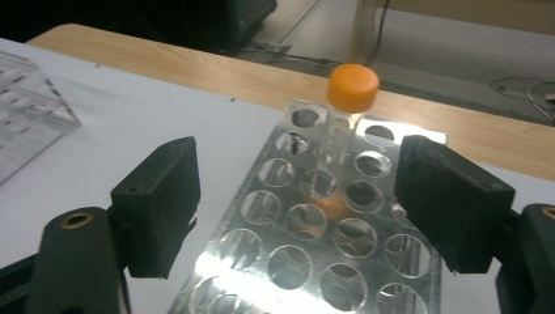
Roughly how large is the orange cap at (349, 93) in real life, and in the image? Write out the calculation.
Real size ~ 2.2 cm
Edges: (344, 111), (359, 65)
Size in the image = sqrt((359 - 344)**2 + (111 - 65)**2) = 48 px
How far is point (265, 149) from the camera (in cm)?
17.0
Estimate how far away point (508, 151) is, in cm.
28.2
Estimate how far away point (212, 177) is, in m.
0.25
